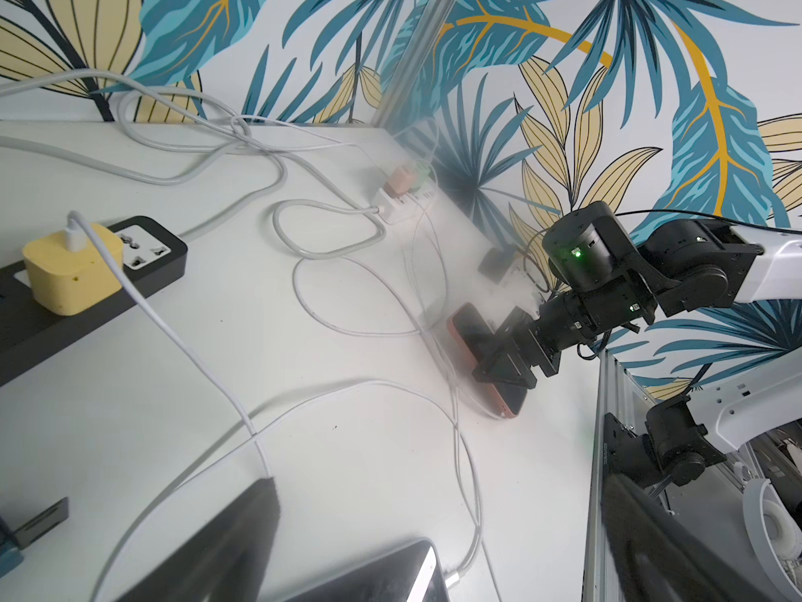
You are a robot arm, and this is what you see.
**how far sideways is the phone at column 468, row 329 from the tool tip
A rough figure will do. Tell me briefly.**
Maybe 4 centimetres right.

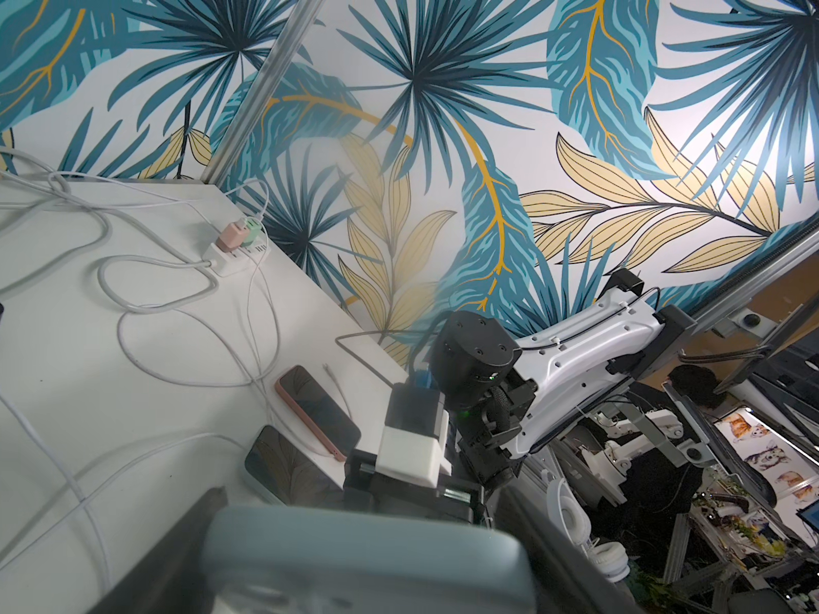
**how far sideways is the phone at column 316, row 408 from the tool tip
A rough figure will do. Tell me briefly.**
Maybe 7 centimetres left.

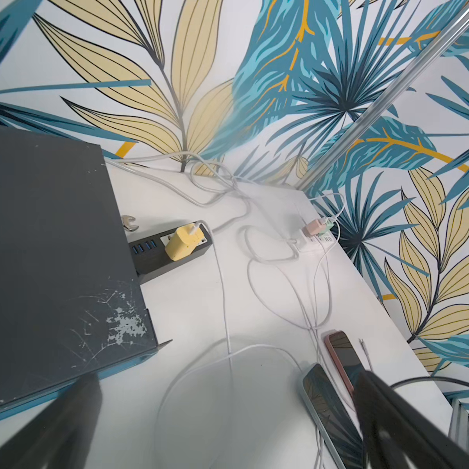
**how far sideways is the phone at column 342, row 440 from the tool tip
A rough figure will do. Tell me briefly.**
Maybe 17 centimetres right.

